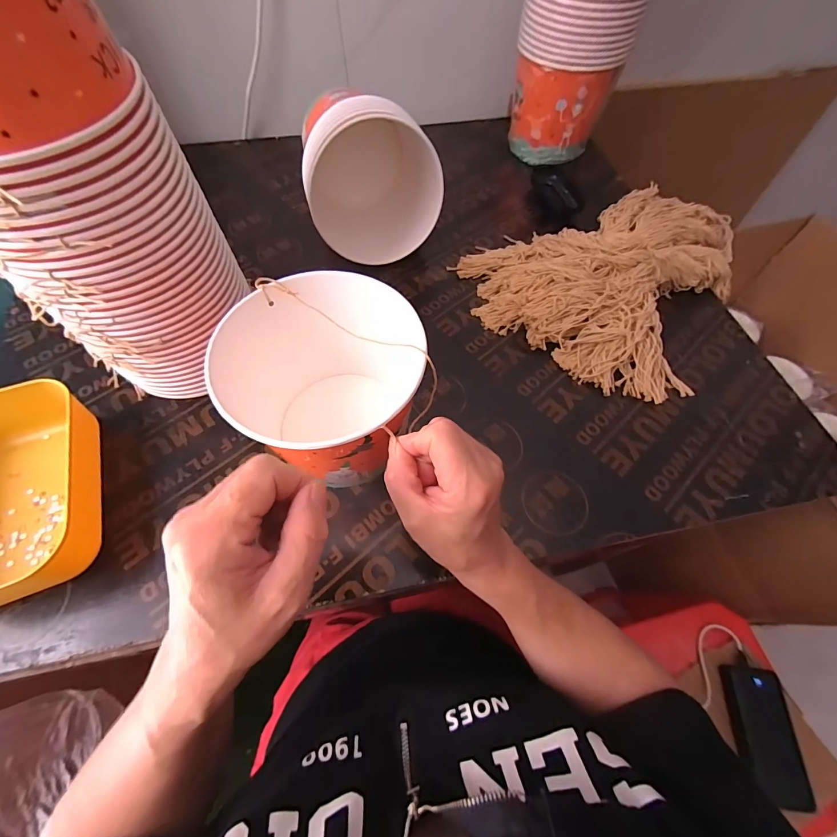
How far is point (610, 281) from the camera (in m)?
0.455
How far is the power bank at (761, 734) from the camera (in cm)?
52.5
